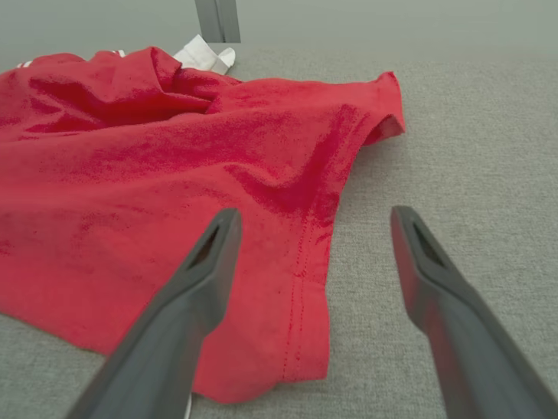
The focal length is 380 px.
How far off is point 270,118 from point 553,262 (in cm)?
17.2

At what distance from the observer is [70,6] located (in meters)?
0.735

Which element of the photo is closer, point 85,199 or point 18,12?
point 85,199

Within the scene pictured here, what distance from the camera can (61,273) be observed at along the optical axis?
0.201 metres

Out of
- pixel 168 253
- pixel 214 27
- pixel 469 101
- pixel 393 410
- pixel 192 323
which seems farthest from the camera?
pixel 214 27

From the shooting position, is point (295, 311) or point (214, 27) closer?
point (295, 311)

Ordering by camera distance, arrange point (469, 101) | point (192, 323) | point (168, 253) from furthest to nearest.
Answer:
point (469, 101) > point (168, 253) > point (192, 323)

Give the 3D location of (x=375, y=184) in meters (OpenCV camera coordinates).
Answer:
(0.063, -0.016, 0.240)

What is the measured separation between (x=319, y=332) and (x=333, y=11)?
26.48 inches

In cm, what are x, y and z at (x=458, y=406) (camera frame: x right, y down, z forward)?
(3.2, 3.5, 6.6)

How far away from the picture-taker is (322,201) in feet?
0.688

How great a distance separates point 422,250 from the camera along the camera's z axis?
8.9cm

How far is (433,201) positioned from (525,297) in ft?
0.237

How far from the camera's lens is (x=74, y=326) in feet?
0.611

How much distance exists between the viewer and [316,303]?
178mm

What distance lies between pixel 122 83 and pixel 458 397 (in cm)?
26.4

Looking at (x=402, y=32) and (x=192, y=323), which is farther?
(x=402, y=32)

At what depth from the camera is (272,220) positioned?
205 millimetres

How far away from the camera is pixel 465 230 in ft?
0.691

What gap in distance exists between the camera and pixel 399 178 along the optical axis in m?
0.243

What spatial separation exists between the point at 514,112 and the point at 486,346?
300mm

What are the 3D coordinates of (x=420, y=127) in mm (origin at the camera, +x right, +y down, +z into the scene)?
(110, -63, 282)

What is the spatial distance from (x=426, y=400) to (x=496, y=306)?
5.9cm
